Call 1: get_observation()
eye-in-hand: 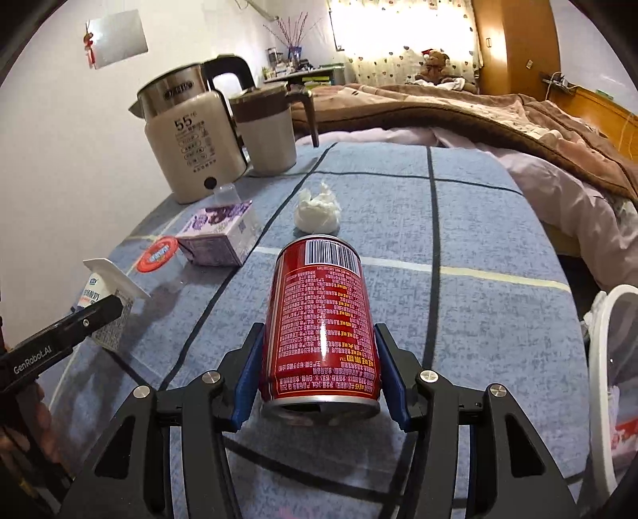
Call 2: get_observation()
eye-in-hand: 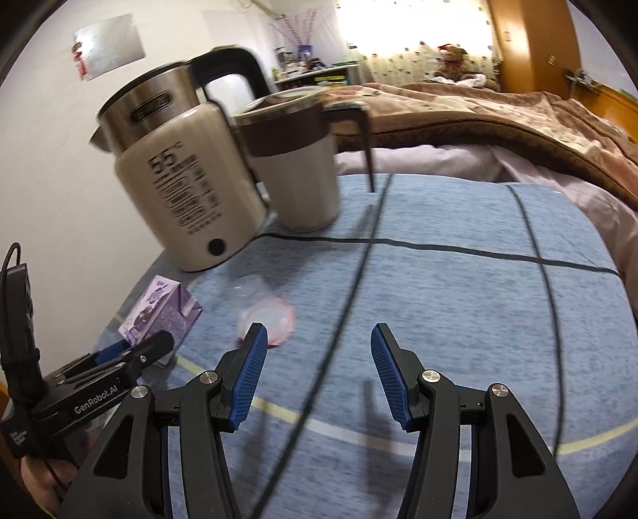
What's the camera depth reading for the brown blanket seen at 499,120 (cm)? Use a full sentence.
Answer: From the viewpoint of this photo, the brown blanket seen at 499,120 is 31 cm away.
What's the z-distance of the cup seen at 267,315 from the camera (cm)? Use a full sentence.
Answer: The depth of the cup seen at 267,315 is 19 cm.
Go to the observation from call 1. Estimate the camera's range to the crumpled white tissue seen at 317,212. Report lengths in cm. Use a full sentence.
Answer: The crumpled white tissue seen at 317,212 sits 20 cm from the camera.
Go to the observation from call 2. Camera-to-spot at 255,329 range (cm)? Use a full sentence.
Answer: The distance between the lens and the spot at 255,329 is 11 cm.
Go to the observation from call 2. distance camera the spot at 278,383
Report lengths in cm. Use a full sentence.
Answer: The distance from the camera to the spot at 278,383 comes out to 15 cm.
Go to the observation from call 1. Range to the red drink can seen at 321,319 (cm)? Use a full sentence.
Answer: The red drink can seen at 321,319 lies at roughly 9 cm from the camera.
